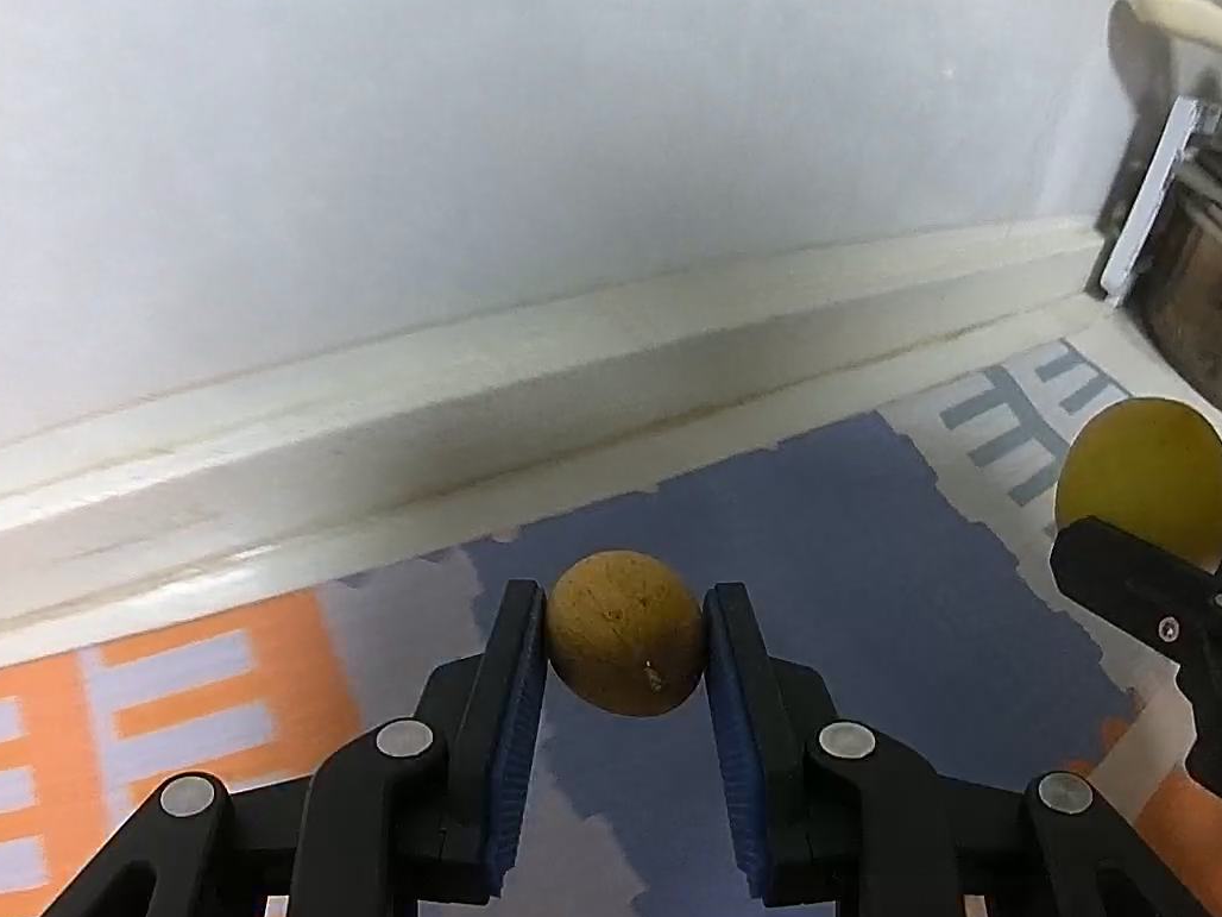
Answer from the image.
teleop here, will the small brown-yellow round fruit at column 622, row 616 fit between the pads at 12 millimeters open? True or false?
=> false
